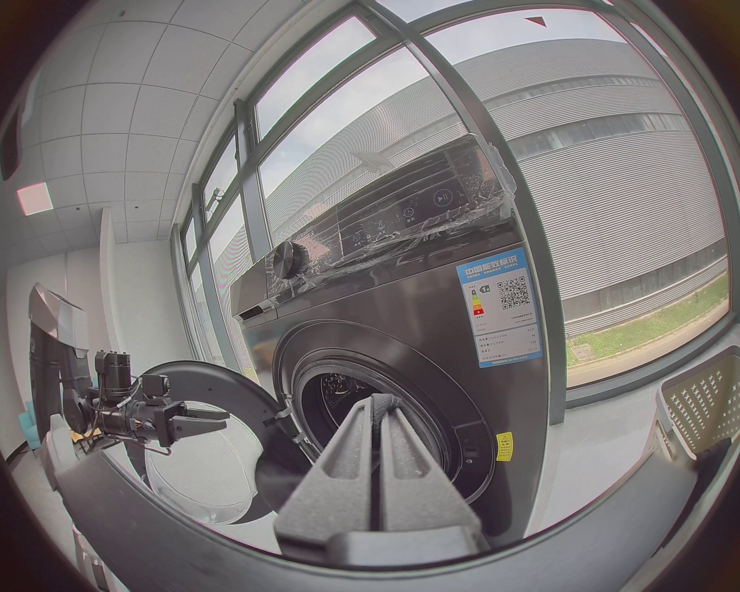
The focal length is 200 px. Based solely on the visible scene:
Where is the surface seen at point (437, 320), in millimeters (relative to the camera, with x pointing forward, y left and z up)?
(203, -70, -27)

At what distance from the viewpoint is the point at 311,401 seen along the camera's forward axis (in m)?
0.40

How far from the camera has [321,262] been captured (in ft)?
0.85

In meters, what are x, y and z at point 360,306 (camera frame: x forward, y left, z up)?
(0.248, 0.013, -0.013)

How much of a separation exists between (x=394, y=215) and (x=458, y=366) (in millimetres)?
176

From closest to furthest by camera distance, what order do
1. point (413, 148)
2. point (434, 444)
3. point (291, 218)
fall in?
point (434, 444)
point (413, 148)
point (291, 218)

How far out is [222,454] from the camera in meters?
0.27

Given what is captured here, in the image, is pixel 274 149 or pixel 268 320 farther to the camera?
pixel 274 149

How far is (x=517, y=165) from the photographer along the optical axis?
488mm

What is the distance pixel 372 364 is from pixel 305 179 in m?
1.31

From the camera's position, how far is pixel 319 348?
31.8cm

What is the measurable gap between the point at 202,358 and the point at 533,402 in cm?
395.5

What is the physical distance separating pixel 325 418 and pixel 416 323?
1.229ft

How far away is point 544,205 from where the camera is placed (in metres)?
0.52

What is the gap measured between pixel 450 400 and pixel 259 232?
5.057 ft

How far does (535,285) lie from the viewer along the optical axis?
0.15 m

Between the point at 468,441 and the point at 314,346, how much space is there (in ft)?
0.89

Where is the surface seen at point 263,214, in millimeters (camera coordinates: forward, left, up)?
(1368, 823, 621)

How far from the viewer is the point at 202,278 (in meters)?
2.14

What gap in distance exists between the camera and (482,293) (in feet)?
0.58

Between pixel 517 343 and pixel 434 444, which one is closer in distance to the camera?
pixel 517 343

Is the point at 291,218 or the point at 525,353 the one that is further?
the point at 291,218

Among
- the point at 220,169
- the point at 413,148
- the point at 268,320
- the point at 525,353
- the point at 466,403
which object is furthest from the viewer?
the point at 220,169
